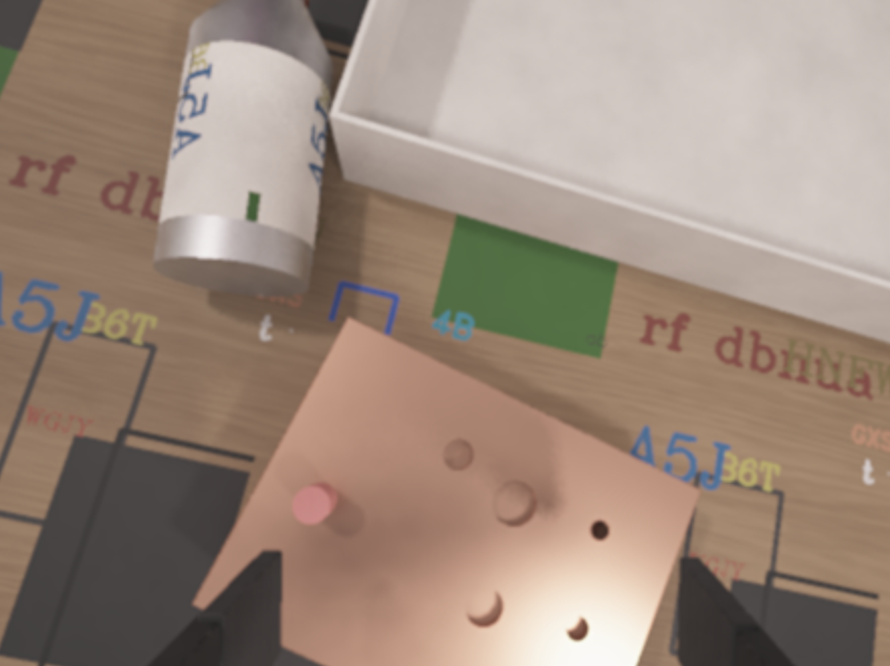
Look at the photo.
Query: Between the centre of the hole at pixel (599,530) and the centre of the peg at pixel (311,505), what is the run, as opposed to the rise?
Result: ~9.9 cm.
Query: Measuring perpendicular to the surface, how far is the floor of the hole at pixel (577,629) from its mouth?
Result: ~0.7 cm.
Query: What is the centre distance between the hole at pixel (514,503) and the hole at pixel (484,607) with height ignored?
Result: ~3.6 cm.
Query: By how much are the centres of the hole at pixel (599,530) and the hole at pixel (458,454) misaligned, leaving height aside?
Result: ~5.8 cm.
